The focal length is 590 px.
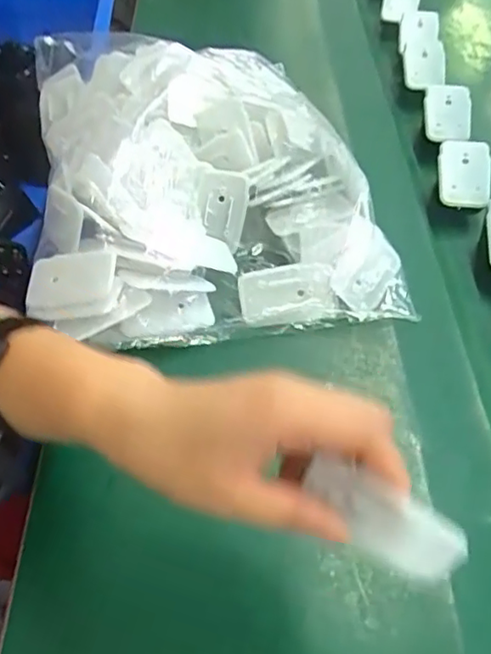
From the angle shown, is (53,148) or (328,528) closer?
(328,528)

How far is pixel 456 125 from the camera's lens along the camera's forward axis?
61.2cm

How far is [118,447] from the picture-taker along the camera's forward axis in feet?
0.83

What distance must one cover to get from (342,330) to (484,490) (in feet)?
0.48

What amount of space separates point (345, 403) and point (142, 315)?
0.667 feet

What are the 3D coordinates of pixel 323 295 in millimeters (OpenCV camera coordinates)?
(57, -22, 452)

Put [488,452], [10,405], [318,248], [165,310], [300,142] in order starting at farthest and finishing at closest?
[300,142]
[318,248]
[165,310]
[488,452]
[10,405]

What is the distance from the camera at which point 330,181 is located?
0.50 metres

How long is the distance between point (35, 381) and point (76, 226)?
0.670 ft

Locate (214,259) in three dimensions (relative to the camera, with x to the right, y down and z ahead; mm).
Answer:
(-24, -50, 460)

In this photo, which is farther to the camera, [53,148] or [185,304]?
[53,148]

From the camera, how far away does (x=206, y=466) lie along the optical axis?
0.771 feet

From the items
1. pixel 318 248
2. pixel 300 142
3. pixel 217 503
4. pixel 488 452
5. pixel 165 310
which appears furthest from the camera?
pixel 300 142

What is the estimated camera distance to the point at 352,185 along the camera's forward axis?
48.7 centimetres

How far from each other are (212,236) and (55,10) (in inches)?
16.88

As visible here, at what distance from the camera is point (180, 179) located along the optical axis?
487 mm

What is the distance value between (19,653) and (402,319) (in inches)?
13.85

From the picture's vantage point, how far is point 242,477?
239 millimetres

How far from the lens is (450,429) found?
1.332 feet

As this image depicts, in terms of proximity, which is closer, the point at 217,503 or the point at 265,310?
the point at 217,503

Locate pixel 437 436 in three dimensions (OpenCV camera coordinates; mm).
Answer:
(131, 76, 409)

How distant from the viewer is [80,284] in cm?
42.0

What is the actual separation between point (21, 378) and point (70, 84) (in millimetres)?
366
